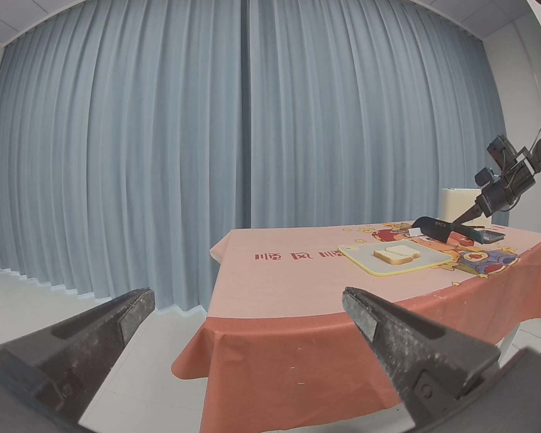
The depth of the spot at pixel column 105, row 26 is 0.9 meters.
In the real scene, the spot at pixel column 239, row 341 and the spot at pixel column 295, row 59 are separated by 1.6 meters, point to point.
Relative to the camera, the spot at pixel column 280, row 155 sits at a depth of 1.3 meters.
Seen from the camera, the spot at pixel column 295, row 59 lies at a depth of 1.2 meters.
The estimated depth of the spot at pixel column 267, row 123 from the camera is 1.2 meters.
